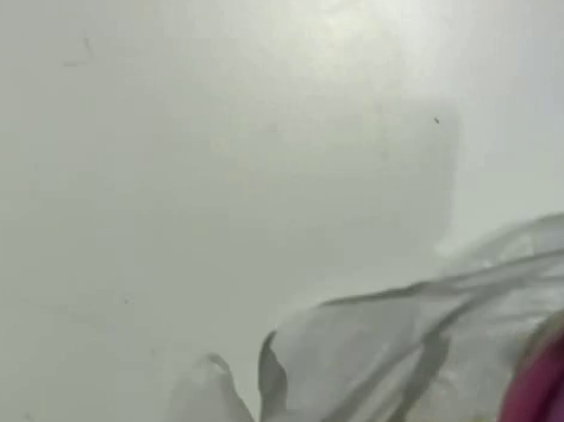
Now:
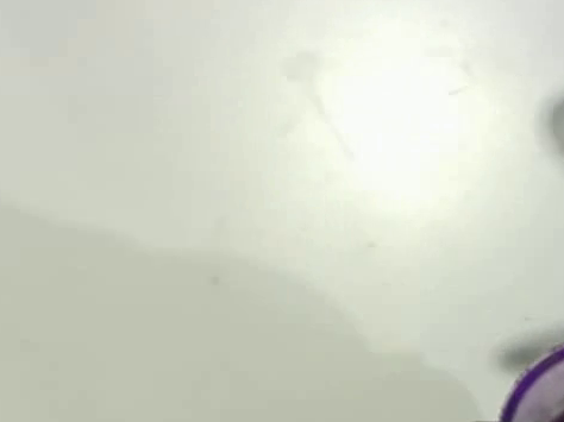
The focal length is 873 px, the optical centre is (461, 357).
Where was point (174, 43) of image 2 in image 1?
out of view
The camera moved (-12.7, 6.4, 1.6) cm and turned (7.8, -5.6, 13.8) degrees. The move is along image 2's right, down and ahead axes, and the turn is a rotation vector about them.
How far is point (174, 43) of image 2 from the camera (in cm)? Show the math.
Same point in image 1: out of view, so can't triangulate
Estimated depth: about 32.7 cm
